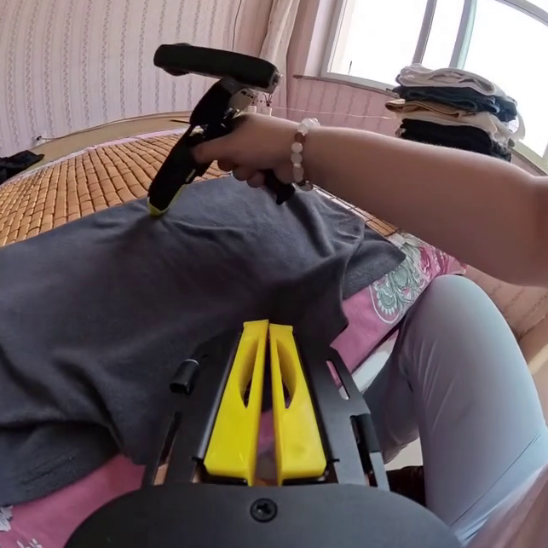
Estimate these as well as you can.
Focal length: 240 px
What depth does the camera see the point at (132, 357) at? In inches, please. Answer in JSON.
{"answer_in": 5.4}
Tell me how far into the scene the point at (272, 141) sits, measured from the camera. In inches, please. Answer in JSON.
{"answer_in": 7.8}
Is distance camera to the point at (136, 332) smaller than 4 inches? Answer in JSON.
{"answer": false}
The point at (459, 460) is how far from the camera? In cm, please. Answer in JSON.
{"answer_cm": 17.7}
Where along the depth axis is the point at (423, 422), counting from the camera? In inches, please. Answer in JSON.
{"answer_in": 10.2}
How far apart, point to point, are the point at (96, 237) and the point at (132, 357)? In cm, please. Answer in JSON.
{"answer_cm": 18.3}
